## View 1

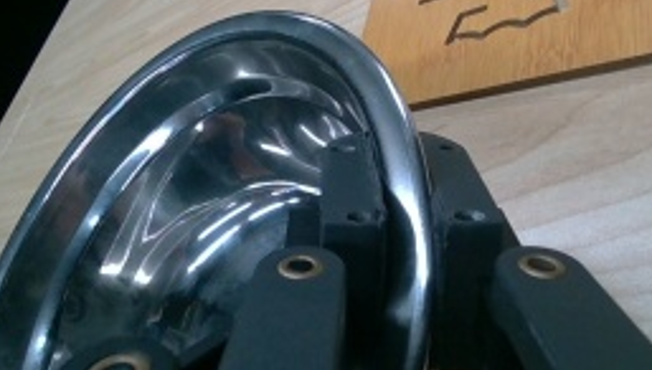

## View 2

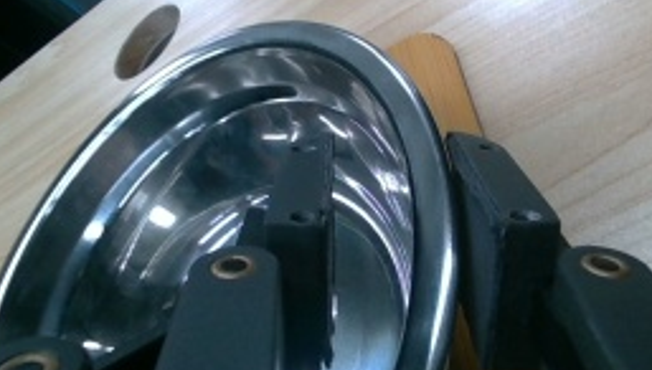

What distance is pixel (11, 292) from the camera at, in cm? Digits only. 15.9
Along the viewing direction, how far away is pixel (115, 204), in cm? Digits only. 17.8
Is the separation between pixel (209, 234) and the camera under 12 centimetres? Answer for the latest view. no
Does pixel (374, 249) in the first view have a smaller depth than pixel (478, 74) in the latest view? yes
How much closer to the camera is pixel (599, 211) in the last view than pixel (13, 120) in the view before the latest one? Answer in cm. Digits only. 49.7
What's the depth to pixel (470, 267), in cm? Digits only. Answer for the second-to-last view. 7.8
